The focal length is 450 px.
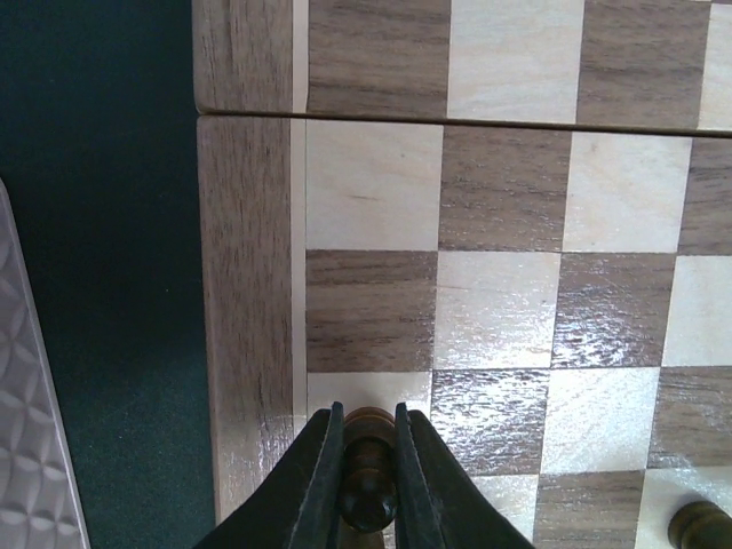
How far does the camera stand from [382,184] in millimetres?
102

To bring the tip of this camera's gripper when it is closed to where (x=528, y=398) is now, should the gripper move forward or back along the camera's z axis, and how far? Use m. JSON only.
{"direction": "forward", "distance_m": 0.019}

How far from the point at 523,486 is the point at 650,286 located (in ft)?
0.202

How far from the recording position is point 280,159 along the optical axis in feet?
0.324

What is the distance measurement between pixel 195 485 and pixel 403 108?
0.124m

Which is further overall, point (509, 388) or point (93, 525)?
point (93, 525)

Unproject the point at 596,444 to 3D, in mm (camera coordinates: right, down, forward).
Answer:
(61, 45, 119)

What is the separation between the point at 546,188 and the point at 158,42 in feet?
0.344

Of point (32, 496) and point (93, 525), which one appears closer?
point (32, 496)

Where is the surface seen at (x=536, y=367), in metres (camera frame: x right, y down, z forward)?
(0.043, 0.023, 0.113)

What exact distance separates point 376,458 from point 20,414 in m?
0.093

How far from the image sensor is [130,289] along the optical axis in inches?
4.92

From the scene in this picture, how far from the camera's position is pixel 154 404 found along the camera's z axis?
0.131 m

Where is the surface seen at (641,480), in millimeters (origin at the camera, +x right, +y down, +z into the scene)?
(75, 56, 122)

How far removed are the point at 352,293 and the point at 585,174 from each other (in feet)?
0.202

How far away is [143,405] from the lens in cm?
13.1

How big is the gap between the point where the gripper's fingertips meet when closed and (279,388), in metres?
0.026

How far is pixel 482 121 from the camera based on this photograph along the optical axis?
0.101 m

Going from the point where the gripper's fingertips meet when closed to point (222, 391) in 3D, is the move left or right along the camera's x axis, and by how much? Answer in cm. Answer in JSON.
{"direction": "left", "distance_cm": 3.5}

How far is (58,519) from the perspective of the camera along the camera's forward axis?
123 millimetres

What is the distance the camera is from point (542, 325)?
11.1 centimetres

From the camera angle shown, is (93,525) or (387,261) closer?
(387,261)

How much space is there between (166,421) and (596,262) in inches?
4.99

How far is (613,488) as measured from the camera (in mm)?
122

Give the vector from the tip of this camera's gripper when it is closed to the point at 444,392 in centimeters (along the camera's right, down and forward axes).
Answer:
(1.8, -0.4, 1.6)
